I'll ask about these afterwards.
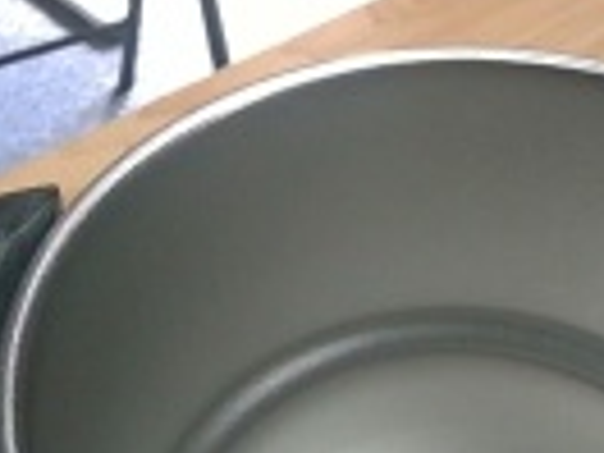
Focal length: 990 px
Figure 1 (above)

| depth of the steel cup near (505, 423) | 11.1 cm. |
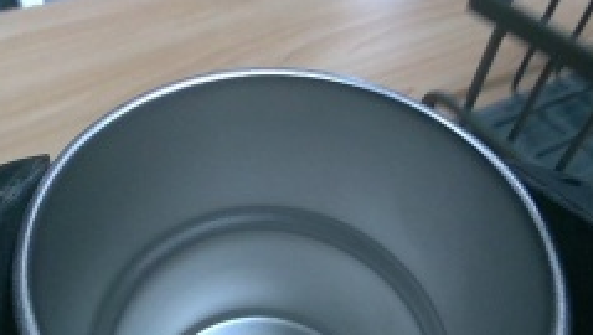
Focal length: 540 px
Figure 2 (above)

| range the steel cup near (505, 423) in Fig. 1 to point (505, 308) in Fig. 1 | 1.5 cm. |
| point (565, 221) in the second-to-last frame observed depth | 9.8 cm. |
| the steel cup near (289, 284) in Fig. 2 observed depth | 11.7 cm. |
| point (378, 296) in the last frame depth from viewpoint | 10.7 cm. |
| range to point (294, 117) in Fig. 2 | 9.6 cm. |
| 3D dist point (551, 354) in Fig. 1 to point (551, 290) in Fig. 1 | 0.8 cm. |
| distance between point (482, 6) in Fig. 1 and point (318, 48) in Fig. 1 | 9.3 cm. |
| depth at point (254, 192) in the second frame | 10.4 cm. |
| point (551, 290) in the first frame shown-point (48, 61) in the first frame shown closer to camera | Point (551, 290) in the first frame shown. |
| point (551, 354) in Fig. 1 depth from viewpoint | 10.6 cm. |
